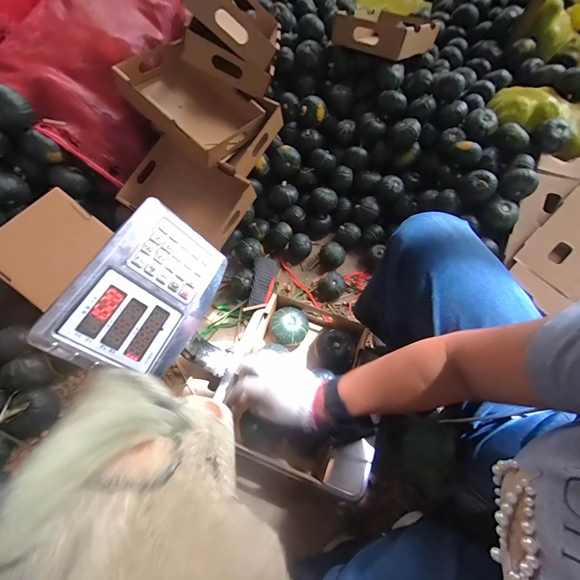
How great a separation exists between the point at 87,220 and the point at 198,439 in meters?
0.634

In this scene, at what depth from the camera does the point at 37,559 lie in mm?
132

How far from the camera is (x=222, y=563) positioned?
17.2cm

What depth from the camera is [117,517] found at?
0.493 feet

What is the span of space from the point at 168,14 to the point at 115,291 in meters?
0.866

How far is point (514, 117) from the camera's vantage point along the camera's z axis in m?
0.792

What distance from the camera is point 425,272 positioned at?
39.7cm

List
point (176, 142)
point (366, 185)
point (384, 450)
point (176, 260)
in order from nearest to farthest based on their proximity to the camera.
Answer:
1. point (176, 260)
2. point (384, 450)
3. point (176, 142)
4. point (366, 185)

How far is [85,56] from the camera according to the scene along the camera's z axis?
0.729 metres

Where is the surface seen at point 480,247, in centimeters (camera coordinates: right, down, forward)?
(26.2, -5.8, 39.7)

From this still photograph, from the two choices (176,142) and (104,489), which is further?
(176,142)

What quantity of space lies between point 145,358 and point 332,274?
1.662ft

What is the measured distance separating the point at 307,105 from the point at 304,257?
441 mm

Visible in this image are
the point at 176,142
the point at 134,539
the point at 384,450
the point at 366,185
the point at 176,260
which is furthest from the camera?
the point at 366,185

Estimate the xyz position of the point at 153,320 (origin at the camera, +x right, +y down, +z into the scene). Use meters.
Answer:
(-0.196, 0.045, 0.416)

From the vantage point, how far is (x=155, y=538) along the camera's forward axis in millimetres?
162

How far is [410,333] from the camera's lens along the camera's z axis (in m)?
0.450

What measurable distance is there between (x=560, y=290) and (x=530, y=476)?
0.649 m

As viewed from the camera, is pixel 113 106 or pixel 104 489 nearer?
pixel 104 489

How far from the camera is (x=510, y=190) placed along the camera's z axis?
0.717 m

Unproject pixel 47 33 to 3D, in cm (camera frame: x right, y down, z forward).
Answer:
(-64.1, -67.9, 76.3)

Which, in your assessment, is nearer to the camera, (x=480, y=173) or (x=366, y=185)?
(x=480, y=173)

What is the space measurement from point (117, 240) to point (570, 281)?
37.13 inches
